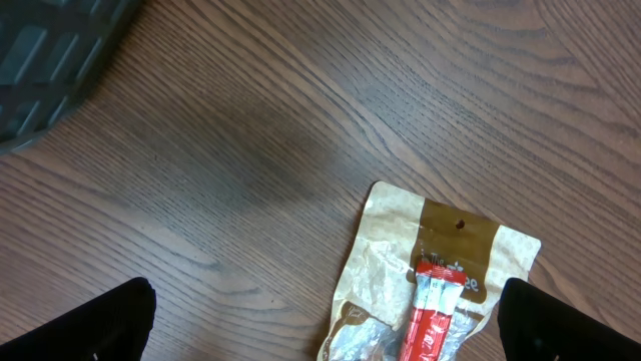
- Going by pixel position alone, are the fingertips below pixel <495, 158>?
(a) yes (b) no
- a
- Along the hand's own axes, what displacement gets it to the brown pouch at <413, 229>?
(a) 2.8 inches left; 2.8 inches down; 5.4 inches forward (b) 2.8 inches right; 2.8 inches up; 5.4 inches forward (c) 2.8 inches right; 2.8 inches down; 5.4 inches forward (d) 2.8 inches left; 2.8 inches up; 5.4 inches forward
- c
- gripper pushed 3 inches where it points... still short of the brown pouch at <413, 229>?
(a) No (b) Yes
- b
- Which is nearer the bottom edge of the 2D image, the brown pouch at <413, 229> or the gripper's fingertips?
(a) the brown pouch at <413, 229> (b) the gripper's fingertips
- b
